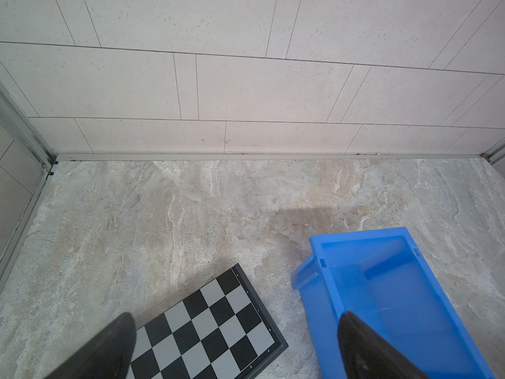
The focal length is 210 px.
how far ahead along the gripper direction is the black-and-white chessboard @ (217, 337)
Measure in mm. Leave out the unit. 101
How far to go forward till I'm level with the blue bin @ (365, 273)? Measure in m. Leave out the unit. 0.21
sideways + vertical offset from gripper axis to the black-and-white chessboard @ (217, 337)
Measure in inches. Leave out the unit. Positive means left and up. (1, -7)
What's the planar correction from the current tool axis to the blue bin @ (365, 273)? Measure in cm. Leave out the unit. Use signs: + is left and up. (-22, -20)
